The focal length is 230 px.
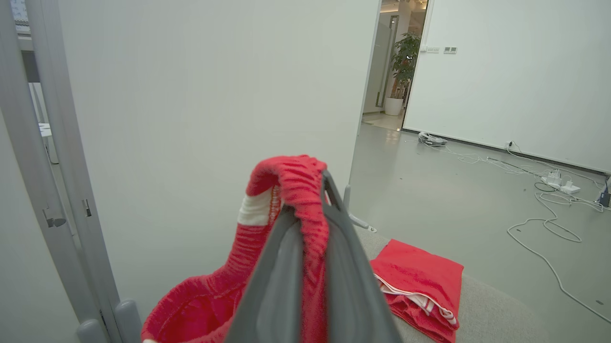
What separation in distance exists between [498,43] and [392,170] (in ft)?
7.523

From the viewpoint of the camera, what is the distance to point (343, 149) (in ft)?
3.460

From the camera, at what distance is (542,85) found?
256.3 cm

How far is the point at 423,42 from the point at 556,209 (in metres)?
2.704

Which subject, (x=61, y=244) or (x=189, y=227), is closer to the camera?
(x=61, y=244)

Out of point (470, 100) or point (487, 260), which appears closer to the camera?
point (487, 260)

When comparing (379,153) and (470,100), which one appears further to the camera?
(470,100)

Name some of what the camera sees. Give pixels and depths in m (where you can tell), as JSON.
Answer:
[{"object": "floor", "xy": [509, 197], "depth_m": 1.807}, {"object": "bunched waistband", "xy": [291, 176]}]

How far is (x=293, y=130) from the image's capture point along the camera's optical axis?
2.497ft

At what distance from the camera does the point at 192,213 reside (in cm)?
56.8

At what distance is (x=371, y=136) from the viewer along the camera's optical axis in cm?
334.5

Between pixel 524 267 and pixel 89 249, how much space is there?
1681 mm

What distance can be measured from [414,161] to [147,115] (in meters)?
2.466

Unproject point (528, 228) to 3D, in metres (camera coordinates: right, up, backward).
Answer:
(1.411, -0.413, -1.418)

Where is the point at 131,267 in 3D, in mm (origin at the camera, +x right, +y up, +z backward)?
(-380, -228, -493)

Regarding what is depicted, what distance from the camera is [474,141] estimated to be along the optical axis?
317.4 cm

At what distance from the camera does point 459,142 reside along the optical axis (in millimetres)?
3322

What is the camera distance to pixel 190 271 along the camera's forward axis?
0.613 metres
